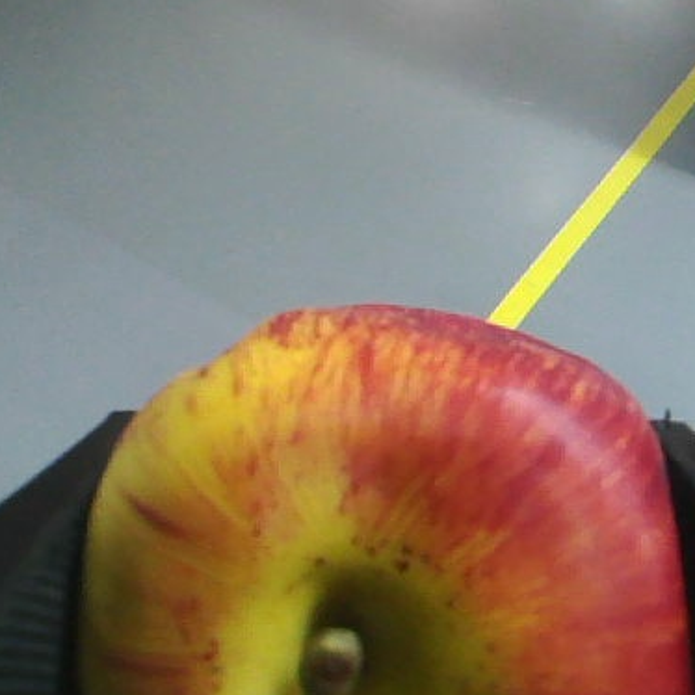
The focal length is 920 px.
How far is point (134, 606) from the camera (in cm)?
9.1
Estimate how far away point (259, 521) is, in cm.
9.1
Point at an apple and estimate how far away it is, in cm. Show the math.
Location: (394, 515)
Edge pixels: (90, 516), (673, 516)
Apparent size = 673 − 90 = 583 px
True size ≈ 6.0 cm
Depth = focal length × true size / apparent size = 920 × 6.0 / 583 = 9.5 cm
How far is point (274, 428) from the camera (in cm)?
9.3
